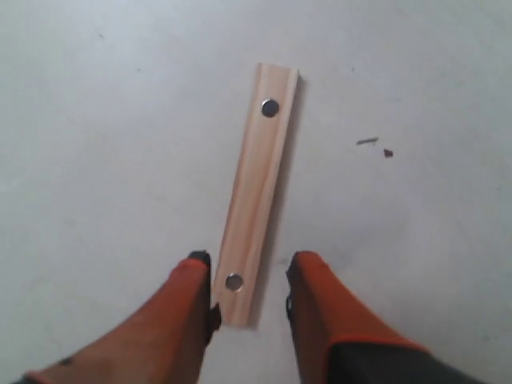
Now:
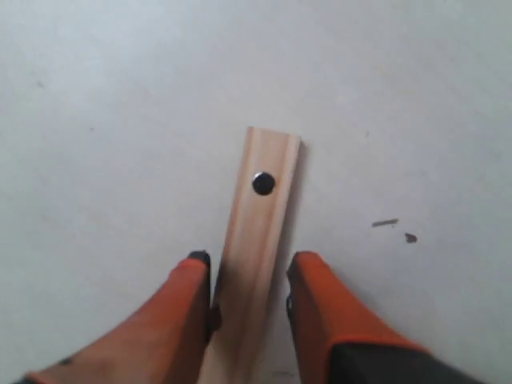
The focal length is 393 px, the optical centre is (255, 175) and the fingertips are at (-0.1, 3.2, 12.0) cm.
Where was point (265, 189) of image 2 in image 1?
[271, 111]
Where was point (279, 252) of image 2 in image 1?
[281, 169]
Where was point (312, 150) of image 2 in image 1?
[308, 83]
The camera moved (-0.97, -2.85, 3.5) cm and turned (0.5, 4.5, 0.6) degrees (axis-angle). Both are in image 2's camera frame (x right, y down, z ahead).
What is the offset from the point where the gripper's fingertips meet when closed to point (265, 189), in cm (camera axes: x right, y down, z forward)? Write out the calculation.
Same point in image 1: (271, 111)
Lens distortion: small
Corrected for the turn = (271, 111) rotated by (-0.5, -4.5, -0.6) degrees = (239, 115)
Parallax in y = 115 − 189 = -74 px
Pixels from centre = 115 − 175 = -60 px
Depth = (focal length × move down − pixels from centre × move ahead) / parallax = (393 × (-2.85) − (-60) × 3.5) / (-74) = (-1120.05 − (-210)) / (-74) = -910.05 / (-74) = 12.3 cm
Right of the camera = (x − centre x) × depth / focal length = (265 − 255) × 12.3 / 393 = 0.3 cm
Down from the camera = (y − centre y) × depth / focal length = (189 − 175) × 12.3 / 393 = 0.4 cm
Offset = (right, down, depth) − fingertips = (0.3, 0.4, 12.3) − (-0.1, 3.2, 12.0) = (0.4, -2.8, 0.3) cm
Between the fingers? no
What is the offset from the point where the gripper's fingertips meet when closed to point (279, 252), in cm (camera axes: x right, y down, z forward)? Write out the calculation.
Same point in image 1: (281, 169)
Lens distortion: small
Corrected for the turn = (281, 169) rotated by (-0.5, -4.5, -0.6) degrees = (250, 172)
Parallax in y = 172 − 252 = -80 px
Pixels from centre = 172 − 175 = -3 px
Depth = (focal length × move down − pixels from centre × move ahead) / parallax = (393 × (-2.85) − (-3) × 3.5) / (-80) = (-1120.05 − (-10.5)) / (-80) = -1109.55 / (-80) = 13.9 cm
Right of the camera = (x − centre x) × depth / focal length = (279 − 255) × 13.9 / 393 = 0.8 cm
Down from the camera = (y − centre y) × depth / focal length = (252 − 175) × 13.9 / 393 = 2.7 cm
Offset = (right, down, depth) − fingertips = (0.8, 2.7, 13.9) − (-0.1, 3.2, 12.0) = (0.9, -0.5, 1.9) cm
Between the fingers? no
